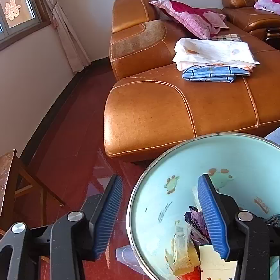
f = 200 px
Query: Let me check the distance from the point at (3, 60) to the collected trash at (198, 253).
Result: I get 175.6 centimeters.
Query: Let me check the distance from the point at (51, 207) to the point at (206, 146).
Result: I get 108.2 centimeters.
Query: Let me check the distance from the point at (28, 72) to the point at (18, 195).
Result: I get 119.7 centimeters.
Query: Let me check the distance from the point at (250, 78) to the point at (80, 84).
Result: I get 209.2 centimeters.
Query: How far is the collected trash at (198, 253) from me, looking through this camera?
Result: The collected trash at (198, 253) sits about 27.2 centimeters away.
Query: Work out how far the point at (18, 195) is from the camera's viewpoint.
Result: It's 88.1 centimeters away.
